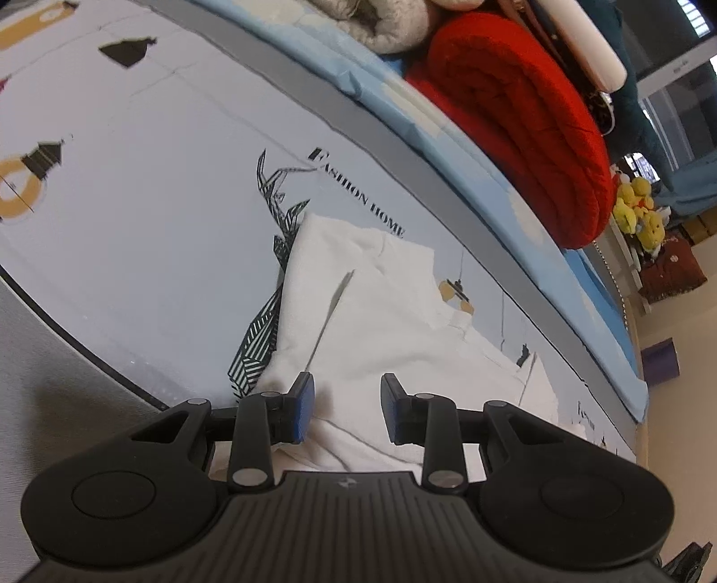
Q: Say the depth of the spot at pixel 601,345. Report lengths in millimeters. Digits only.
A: 673
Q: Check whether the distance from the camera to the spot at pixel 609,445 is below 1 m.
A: yes
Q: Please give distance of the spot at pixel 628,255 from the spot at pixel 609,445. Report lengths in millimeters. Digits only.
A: 944
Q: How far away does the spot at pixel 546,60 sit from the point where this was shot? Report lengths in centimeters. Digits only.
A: 42.6
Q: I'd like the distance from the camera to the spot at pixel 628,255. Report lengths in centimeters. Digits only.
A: 109.3
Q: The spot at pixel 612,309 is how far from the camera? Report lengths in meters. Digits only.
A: 0.925
